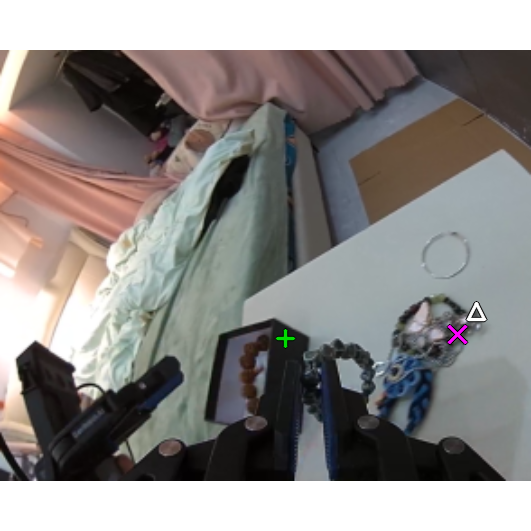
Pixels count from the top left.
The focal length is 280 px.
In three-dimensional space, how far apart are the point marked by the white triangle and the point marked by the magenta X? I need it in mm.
~26 millimetres

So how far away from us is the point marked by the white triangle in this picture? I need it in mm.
177 millimetres.

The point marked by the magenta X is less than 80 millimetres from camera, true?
No.

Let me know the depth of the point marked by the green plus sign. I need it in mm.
Approximately 286 millimetres.

